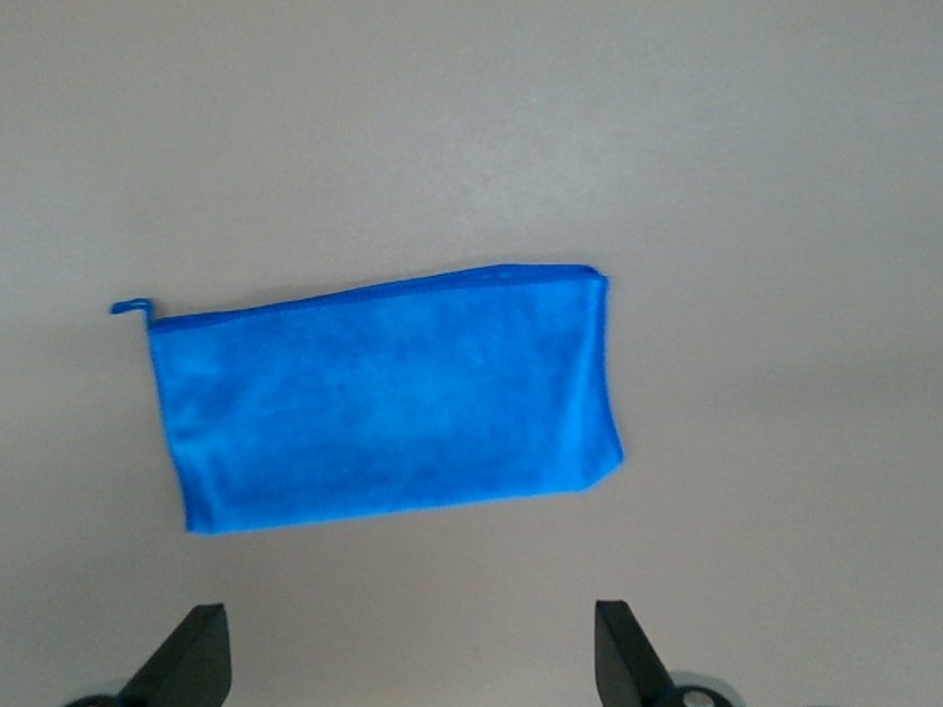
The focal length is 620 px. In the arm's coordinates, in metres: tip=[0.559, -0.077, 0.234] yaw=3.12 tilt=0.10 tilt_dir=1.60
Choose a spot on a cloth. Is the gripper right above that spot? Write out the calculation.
Cloth: at (451, 388)
Going straight down, the gripper lands at: (429, 401)
Error right in the picture ≈ 0.014 m
Error up in the picture ≈ 0.007 m
Picture right, in the arm's axes = (cos(yaw), sin(yaw)) = (cos(3.12), sin(3.12)) = (-1.000, 0.022)
Picture up, in the arm's axes = (-sin(yaw), cos(yaw)) = (-0.022, -1.000)
Move = error right · picture right + error up · picture up = 0.014 · (-1.000, 0.022) + 0.007 · (-0.022, -1.000) = (-0.014, -0.007) m
New position = tip + move = (0.559, -0.077) + (-0.014, -0.007) = (0.545, -0.084) m
Distance to move = √((-0.014)² + (-0.007)²) = 0.016 m
Lined up (within 0.02 m)? 0.016 < 0.02, so yes
